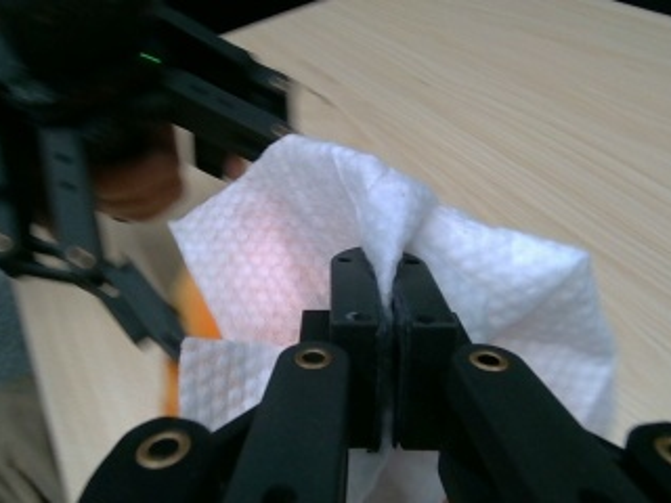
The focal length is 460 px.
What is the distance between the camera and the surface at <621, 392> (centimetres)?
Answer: Depth: 20.3 centimetres.
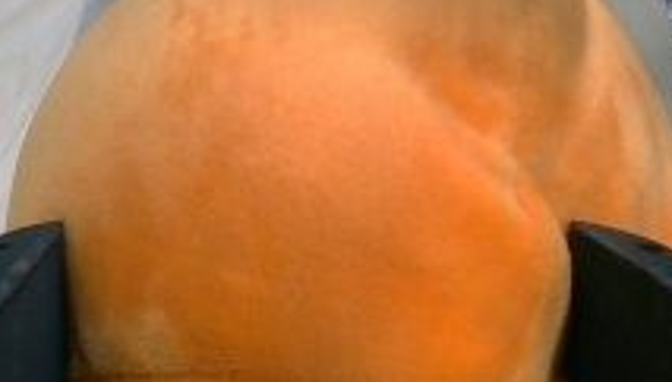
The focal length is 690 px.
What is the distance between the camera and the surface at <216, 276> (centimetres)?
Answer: Depth: 8.0 centimetres.
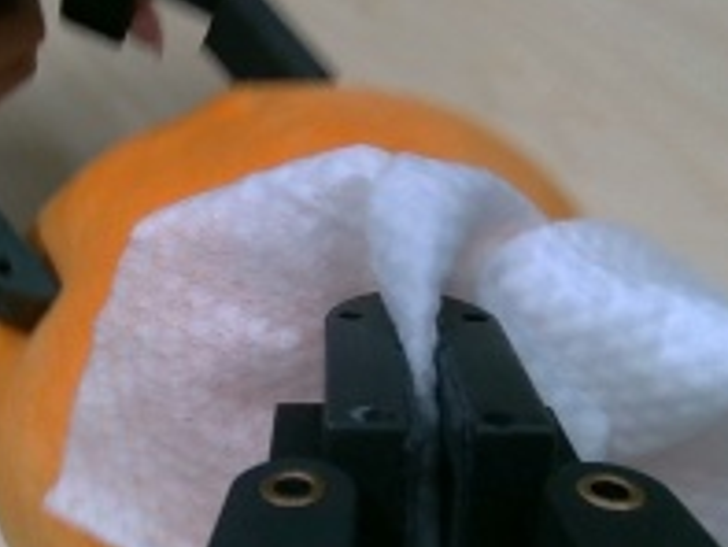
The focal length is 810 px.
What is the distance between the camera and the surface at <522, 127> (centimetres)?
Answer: Depth: 27.2 centimetres.
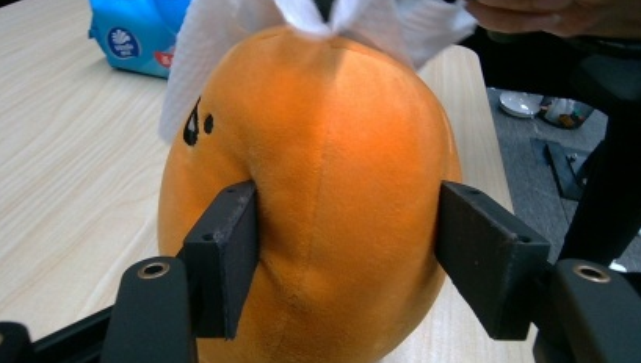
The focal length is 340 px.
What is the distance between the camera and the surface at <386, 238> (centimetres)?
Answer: Depth: 8.1 centimetres.
